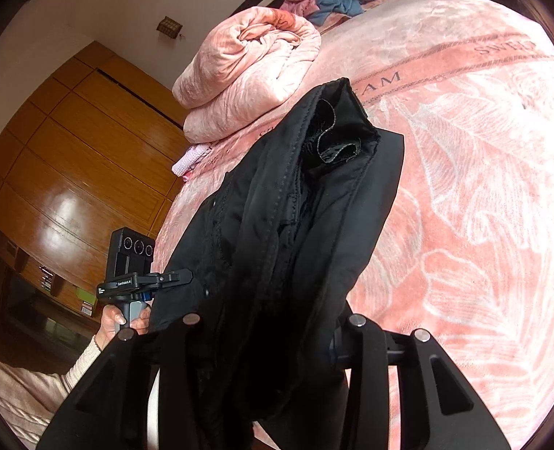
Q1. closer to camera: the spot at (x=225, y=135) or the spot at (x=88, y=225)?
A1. the spot at (x=225, y=135)

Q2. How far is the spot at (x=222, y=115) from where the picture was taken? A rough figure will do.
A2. ~0.75 m

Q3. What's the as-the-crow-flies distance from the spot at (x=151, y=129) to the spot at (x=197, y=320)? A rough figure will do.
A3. ~2.50 m

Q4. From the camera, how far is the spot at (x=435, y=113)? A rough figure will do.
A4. ~0.20 m

